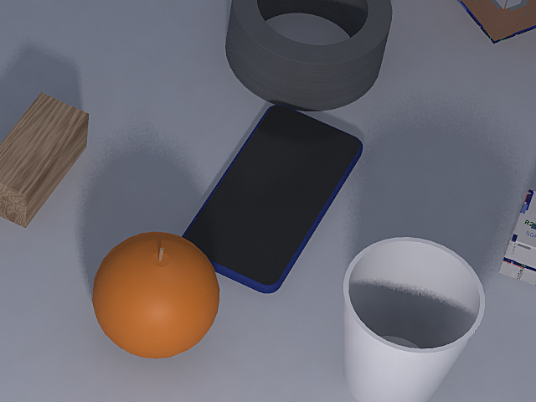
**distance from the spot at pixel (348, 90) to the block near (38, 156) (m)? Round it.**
~0.2 m

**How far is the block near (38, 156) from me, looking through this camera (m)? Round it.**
~1.3 m

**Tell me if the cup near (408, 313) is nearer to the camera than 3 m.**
yes

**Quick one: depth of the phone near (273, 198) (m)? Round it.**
~1.3 m

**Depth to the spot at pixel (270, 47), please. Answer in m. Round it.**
~1.3 m

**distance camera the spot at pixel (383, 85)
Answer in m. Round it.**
~1.4 m

